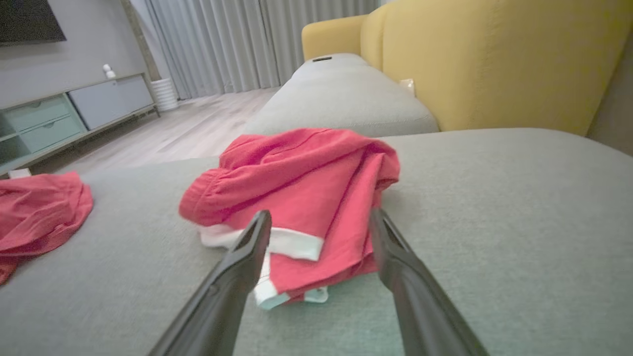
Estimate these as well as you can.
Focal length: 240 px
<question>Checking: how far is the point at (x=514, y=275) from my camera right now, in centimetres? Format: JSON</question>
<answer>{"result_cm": 17.1}</answer>
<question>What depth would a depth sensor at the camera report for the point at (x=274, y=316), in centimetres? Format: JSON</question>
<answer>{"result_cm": 17.1}</answer>
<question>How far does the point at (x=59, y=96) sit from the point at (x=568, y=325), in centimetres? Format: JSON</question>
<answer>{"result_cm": 277.6}</answer>
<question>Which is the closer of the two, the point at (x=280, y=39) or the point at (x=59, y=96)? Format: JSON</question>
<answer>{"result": "point at (x=59, y=96)"}</answer>
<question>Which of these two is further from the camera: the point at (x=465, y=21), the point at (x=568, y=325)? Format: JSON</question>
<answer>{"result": "point at (x=465, y=21)"}</answer>
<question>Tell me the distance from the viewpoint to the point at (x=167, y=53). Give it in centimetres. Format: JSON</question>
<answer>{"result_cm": 342.1}</answer>
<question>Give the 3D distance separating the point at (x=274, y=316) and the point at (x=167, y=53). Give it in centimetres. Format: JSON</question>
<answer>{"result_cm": 444.4}</answer>
